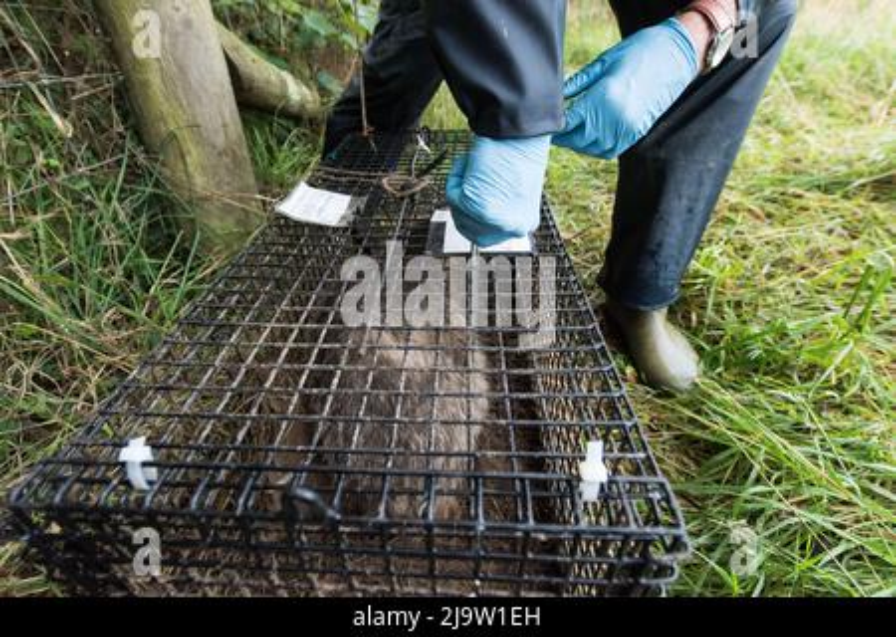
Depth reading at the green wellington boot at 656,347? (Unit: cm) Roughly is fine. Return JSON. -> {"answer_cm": 82}
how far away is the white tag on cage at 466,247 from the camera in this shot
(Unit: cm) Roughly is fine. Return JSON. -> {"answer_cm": 72}
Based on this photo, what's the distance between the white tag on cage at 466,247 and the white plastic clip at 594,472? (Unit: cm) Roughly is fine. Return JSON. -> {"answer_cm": 35}
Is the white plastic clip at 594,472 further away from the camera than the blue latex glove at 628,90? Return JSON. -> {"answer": false}
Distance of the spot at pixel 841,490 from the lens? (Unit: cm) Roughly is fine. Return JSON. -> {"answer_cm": 65}
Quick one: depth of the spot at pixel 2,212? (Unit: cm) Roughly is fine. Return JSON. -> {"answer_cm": 79}
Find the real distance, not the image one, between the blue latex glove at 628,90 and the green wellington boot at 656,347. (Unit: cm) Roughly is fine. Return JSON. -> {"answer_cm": 32}
